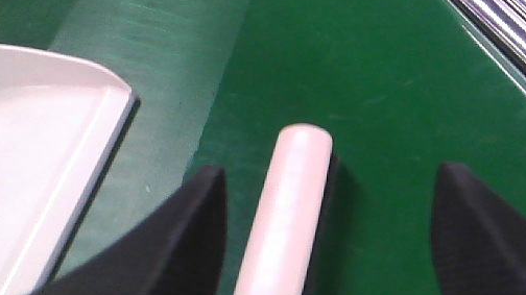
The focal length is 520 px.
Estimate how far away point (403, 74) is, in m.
0.441
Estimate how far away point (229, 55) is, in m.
0.448
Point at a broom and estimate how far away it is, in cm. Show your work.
Position in the image: (282, 236)
Endpoints: (250, 228), (313, 243)
Size in pixels = √((313 − 250)² + (243 − 228)²) = 65 px
True size ≈ 4.0 cm
Distance = focal length × true size ÷ size in pixels = 520 × 4.0 ÷ 65 = 32.0 cm
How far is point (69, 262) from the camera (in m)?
0.350
